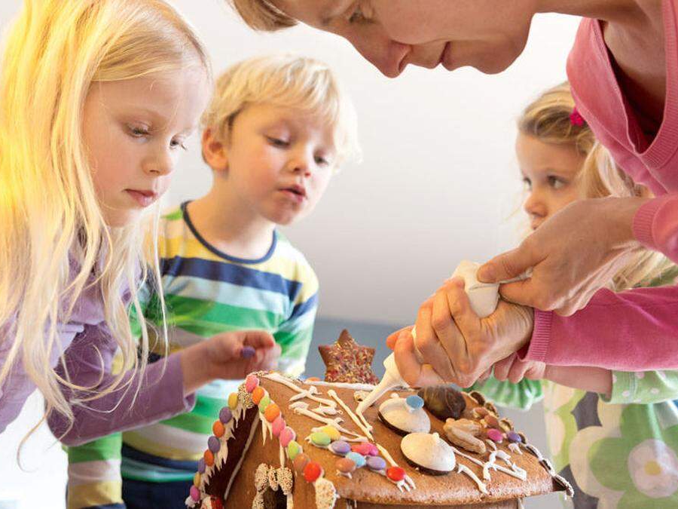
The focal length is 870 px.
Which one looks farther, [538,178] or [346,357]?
[538,178]

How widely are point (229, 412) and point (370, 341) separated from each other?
6.77 feet

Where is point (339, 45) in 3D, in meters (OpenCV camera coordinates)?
(0.00, -0.50, 2.07)

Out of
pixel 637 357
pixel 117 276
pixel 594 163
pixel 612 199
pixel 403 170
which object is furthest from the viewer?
pixel 403 170

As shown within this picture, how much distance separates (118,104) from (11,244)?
0.65 feet

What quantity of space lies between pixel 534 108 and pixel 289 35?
0.88 m

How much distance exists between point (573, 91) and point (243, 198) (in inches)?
26.2

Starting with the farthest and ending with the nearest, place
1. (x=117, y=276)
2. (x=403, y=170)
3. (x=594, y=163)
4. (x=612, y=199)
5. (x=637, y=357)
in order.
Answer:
1. (x=403, y=170)
2. (x=594, y=163)
3. (x=117, y=276)
4. (x=637, y=357)
5. (x=612, y=199)

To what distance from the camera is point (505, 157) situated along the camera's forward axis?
2282 mm

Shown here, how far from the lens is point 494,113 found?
217 centimetres

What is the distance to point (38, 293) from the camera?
34.1 inches

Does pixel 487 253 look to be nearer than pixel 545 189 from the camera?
No

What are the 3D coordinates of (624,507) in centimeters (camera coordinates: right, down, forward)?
(39, 34, 118)

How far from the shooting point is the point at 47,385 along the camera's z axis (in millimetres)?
888

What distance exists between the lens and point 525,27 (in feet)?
2.54

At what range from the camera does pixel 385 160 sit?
2309 mm

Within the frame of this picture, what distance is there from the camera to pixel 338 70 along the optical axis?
211 cm

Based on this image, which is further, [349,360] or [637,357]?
[349,360]

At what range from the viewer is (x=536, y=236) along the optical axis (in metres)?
0.75

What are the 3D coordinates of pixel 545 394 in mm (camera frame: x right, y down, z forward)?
(333, 224, 1398)

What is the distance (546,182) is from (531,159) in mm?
43

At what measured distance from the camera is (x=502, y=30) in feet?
2.52

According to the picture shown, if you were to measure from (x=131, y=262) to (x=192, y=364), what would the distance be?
0.54 ft
